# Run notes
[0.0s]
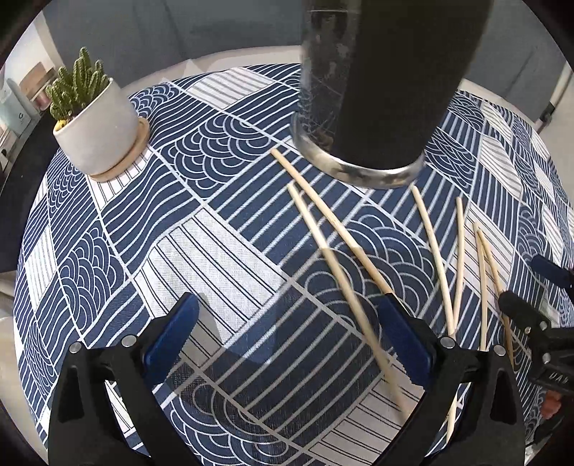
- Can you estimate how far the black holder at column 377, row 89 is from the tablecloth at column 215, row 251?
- It comes to 126 mm.
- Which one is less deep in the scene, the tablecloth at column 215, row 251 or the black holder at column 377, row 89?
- Looks like the black holder.
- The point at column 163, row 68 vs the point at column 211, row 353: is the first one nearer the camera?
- Nope.
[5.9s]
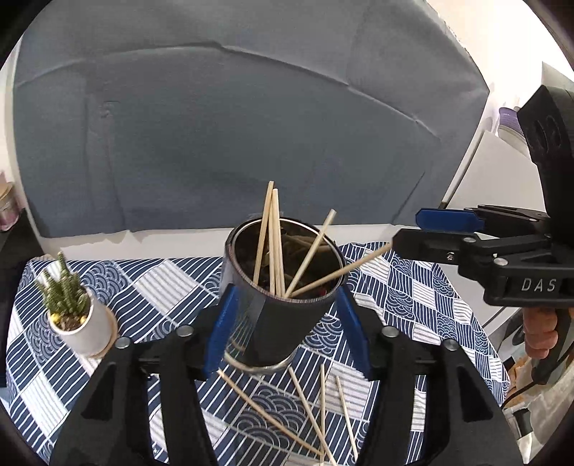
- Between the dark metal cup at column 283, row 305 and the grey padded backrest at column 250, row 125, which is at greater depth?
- The grey padded backrest.
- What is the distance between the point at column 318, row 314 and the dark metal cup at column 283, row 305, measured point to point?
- I get 42 mm.
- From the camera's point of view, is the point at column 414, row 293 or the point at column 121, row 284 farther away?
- It's the point at column 414, row 293.
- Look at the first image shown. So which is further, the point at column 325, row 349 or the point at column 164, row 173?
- That would be the point at column 164, row 173.
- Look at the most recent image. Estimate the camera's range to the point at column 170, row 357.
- 64 mm from the camera.
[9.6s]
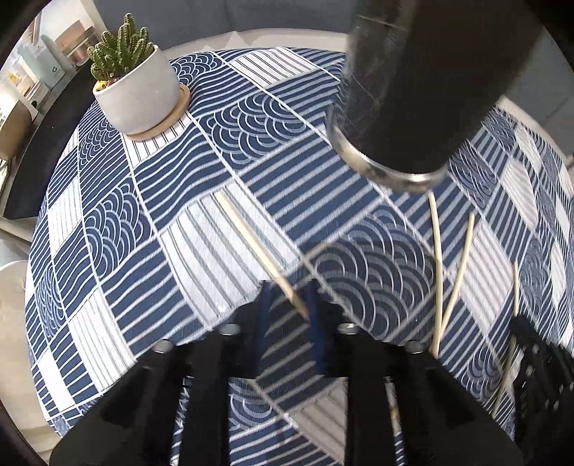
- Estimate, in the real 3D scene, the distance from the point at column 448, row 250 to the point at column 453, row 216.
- It comes to 31 mm.
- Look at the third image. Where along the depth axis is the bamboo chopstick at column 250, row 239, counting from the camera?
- I'd estimate 138 mm.
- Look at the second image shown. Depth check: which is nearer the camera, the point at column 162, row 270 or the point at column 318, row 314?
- The point at column 318, row 314 is the nearer one.
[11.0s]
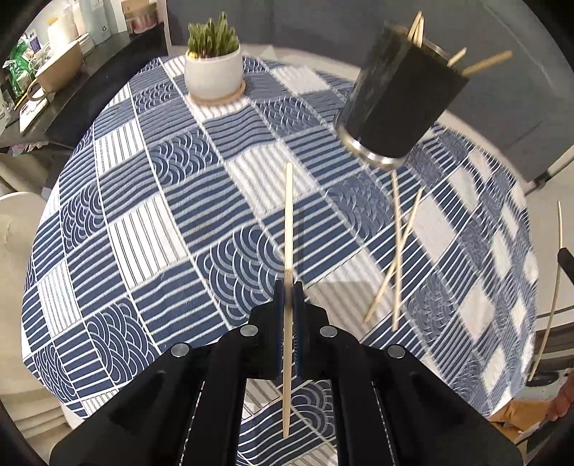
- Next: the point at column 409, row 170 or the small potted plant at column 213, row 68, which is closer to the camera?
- Closer: the small potted plant at column 213, row 68
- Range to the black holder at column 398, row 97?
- Depth: 190 mm.
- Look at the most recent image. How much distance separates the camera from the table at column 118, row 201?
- 202 mm, roughly.
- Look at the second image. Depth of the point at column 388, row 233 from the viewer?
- I'd say 635 mm.
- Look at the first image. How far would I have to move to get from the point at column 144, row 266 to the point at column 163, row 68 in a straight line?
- 329 mm
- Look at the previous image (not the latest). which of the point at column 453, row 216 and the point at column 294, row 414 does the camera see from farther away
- That would be the point at column 453, row 216.
